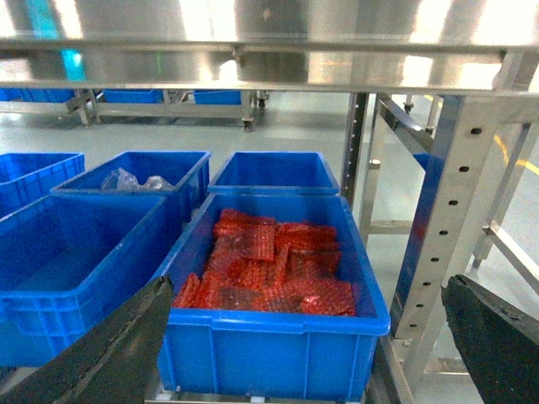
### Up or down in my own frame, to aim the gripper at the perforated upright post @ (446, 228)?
down

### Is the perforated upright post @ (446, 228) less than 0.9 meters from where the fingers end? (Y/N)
Y

